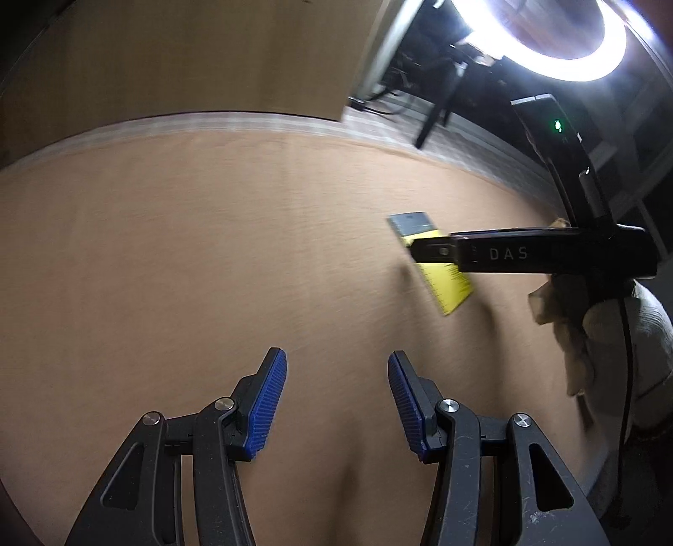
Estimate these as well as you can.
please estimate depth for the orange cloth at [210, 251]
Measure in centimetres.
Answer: around 17.3 centimetres
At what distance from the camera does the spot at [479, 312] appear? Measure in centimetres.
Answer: around 22.9 centimetres
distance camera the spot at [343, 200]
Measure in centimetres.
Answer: around 23.5 centimetres
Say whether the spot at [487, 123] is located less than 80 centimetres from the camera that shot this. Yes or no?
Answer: yes
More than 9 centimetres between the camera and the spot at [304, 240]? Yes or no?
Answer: yes
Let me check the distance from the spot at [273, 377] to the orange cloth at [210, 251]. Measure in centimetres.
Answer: around 11.8 centimetres
